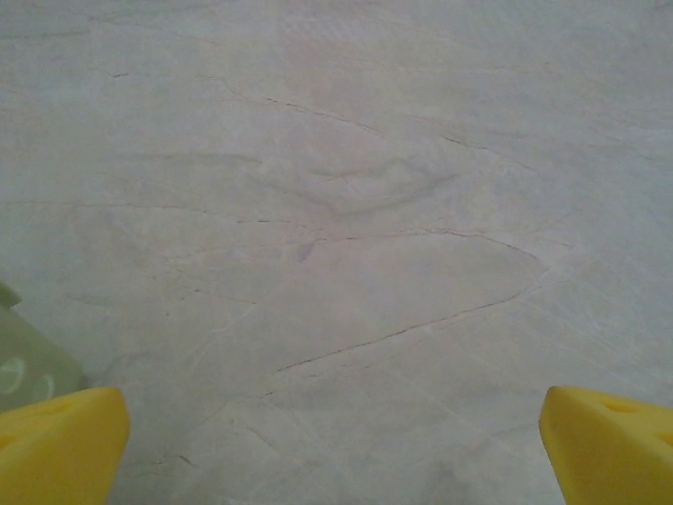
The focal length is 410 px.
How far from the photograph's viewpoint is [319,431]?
135 millimetres

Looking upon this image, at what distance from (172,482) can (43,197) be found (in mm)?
148

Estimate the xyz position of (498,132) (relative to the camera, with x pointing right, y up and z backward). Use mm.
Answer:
(91, 66, -222)

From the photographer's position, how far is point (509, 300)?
16.3 cm

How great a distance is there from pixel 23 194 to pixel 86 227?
4.3 centimetres

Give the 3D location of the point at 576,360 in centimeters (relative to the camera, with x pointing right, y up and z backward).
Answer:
(9.0, -3.9, -14.9)

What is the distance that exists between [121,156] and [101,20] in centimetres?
15.4

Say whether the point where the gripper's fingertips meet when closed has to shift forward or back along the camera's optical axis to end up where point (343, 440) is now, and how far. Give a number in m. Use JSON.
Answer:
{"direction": "forward", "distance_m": 0.041}

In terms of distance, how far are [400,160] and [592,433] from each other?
0.510ft

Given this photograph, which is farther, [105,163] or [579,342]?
[105,163]

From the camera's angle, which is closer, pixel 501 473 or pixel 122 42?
pixel 501 473

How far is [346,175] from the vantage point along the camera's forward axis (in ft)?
0.67

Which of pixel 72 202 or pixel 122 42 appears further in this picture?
pixel 122 42

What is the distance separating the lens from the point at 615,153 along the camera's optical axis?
213 mm

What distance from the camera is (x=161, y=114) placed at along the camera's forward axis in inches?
9.06

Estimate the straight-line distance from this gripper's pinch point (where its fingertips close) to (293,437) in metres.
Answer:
0.05

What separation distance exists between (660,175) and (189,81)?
26.2 centimetres

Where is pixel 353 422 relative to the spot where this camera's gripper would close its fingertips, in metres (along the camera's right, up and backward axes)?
(0.007, -0.021, -0.044)

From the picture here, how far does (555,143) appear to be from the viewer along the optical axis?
0.22 metres

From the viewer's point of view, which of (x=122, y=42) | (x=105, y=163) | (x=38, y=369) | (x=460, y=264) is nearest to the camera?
(x=38, y=369)

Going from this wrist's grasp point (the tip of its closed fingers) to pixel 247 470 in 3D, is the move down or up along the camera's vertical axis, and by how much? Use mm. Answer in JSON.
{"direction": "down", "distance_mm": 33}

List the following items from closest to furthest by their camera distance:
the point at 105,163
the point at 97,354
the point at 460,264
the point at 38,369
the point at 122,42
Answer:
the point at 38,369
the point at 97,354
the point at 460,264
the point at 105,163
the point at 122,42

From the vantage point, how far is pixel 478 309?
0.528 feet

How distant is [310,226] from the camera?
0.18 m

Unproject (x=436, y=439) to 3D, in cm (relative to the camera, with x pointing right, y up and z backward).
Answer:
(3.5, -6.0, -13.4)

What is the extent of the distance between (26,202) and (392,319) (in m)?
0.18

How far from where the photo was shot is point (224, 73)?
25.4cm
